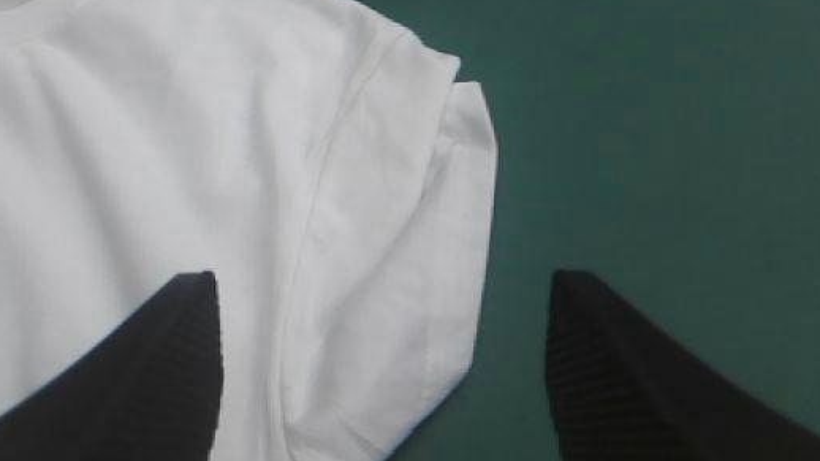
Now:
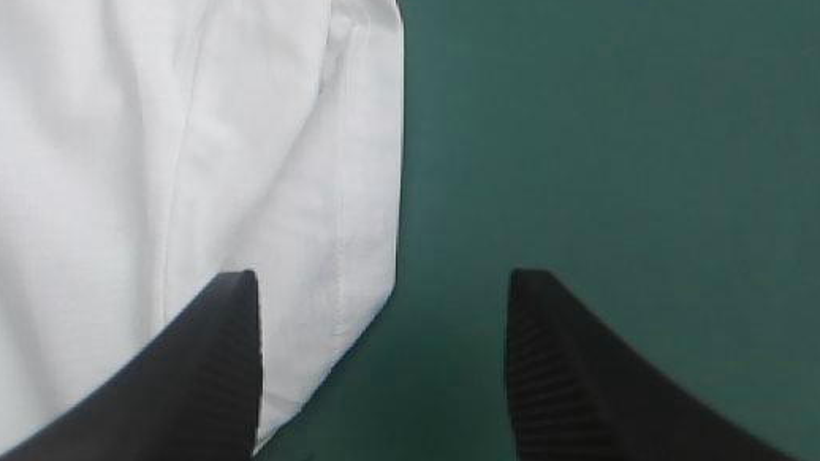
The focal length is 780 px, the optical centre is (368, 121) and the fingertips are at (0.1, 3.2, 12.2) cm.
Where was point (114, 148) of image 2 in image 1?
[252, 221]
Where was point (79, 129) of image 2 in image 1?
[225, 203]
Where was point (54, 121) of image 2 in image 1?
[204, 195]
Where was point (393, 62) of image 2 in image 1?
[486, 176]
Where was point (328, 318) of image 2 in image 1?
[417, 382]
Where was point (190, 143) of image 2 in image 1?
[313, 224]
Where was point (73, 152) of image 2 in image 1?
[217, 222]
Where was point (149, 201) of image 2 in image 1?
[277, 267]
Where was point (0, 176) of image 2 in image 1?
[153, 236]
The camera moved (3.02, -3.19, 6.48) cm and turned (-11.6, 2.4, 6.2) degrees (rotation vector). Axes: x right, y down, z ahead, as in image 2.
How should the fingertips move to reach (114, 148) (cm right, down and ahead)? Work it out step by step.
Same point in image 1: (252, 221)
Lens distortion: small
With the camera's turn undone = (252, 221) rotated by (11.6, -2.4, -6.2) degrees = (222, 77)
Disparity in x = 222 − 114 = 108 px
Pixels from centre = 222 − 368 = -146 px
Depth = (focal length × move right − pixels from centre × move ahead) / disparity = (780 × 3.02 − (-146) × 6.48) / 108 = (2355.6 − (-946.08)) / 108 = 3301.68 / 108 = 30.6 cm
Right of the camera = (x − centre x) × depth / focal length = (114 − 368) × 30.6 / 780 = -10.0 cm
Down from the camera = (y − centre y) × depth / focal length = (148 − 121) × 30.6 / 780 = 1.1 cm
From the fingertips = (right, down, depth) − fingertips = (-10.0, 1.1, 30.6) − (0.1, 3.2, 12.2) = (-10.1, -2.1, 18.4) cm
Between the fingers? no
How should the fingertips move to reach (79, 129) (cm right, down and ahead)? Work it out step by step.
Same point in image 1: (225, 203)
Lens distortion: small
With the camera's turn undone = (225, 203) rotated by (11.6, -2.4, -6.2) degrees = (193, 62)
Disparity in x = 193 − 79 = 114 px
Pixels from centre = 193 − 368 = -175 px
Depth = (focal length × move right − pixels from centre × move ahead) / disparity = (780 × 3.02 − (-175) × 6.48) / 114 = (2355.6 − (-1134)) / 114 = 3489.6 / 114 = 30.6 cm
Right of the camera = (x − centre x) × depth / focal length = (79 − 368) × 30.6 / 780 = -11.3 cm
Down from the camera = (y − centre y) × depth / focal length = (129 − 121) × 30.6 / 780 = 0.3 cm
From the fingertips = (right, down, depth) − fingertips = (-11.3, 0.3, 30.6) − (0.1, 3.2, 12.2) = (-11.4, -2.9, 18.4) cm
Between the fingers? no
